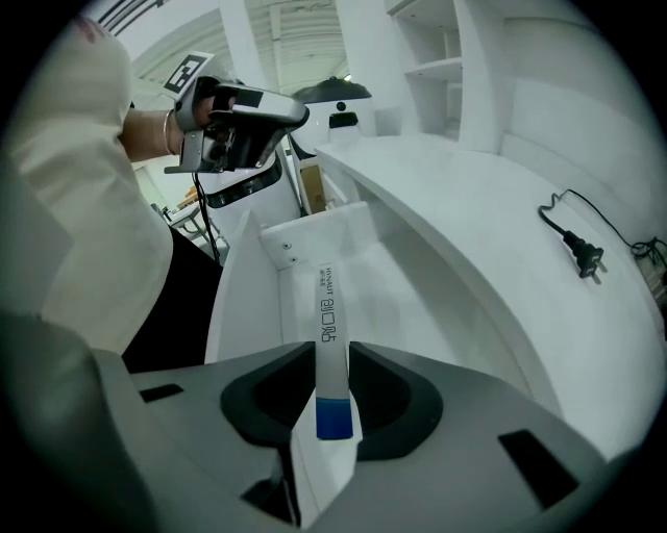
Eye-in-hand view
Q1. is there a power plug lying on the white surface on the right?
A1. yes, a black plug with a cord is lying there.

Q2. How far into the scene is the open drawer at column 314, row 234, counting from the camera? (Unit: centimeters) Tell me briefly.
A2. 23.5 cm, roughly.

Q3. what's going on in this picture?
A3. a gripper holds a slim white item with a blue end over an open white drawer, while a person on the left holds another handheld device next to a curved white desk.

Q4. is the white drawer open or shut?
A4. it's open

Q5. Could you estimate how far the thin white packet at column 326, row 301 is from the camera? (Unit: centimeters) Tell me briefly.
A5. It's roughly 13.0 cm from the lens.

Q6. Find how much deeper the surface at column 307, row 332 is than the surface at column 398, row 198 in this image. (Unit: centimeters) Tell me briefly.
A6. Looks like 4.7 cm.

